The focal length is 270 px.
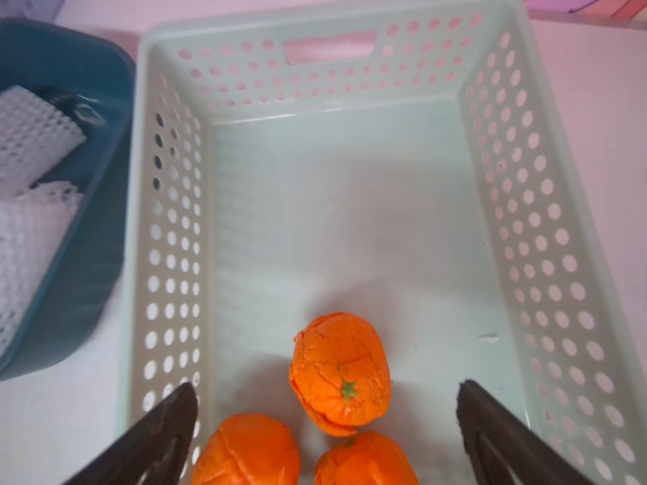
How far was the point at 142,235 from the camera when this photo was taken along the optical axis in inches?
6.42

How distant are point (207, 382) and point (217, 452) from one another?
0.06 meters

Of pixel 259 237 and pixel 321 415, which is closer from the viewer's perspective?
pixel 321 415

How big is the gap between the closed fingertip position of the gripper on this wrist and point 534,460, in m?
0.06

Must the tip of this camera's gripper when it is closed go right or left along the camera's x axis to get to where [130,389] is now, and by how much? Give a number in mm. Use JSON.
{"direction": "left", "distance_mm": 102}

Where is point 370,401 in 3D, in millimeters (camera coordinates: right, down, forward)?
(27, 84, 153)

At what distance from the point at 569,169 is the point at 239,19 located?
22.3 cm

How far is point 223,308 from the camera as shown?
21.9 cm

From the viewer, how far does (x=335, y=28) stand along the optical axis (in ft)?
0.64

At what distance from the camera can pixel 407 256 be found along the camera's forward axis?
223 mm

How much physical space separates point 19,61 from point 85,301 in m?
0.21

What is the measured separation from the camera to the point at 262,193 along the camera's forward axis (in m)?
0.24

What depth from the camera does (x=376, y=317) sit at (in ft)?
0.70

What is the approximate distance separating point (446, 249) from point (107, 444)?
297 millimetres

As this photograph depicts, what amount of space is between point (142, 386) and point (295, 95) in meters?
0.23

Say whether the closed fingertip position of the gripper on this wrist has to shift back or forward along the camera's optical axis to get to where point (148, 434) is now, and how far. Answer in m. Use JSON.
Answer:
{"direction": "back", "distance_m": 0.023}

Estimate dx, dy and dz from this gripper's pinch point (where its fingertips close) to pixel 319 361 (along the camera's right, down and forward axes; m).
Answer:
(-0.005, 0.012, 0.060)

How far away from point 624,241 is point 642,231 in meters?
0.02

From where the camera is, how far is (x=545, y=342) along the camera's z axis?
0.562 feet

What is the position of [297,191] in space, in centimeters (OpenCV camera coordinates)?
(-2.3, -4.2, 23.9)

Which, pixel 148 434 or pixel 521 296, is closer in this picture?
pixel 148 434

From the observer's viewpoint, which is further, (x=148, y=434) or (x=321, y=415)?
(x=321, y=415)

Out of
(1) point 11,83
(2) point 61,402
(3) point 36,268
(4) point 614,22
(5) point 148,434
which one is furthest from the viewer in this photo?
(4) point 614,22

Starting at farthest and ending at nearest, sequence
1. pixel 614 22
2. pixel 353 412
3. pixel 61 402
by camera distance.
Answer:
pixel 614 22 → pixel 61 402 → pixel 353 412

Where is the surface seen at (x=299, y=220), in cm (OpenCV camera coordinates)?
(-2.1, -1.8, 23.3)

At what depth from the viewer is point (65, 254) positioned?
18.1 centimetres

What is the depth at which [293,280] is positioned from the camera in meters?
0.22
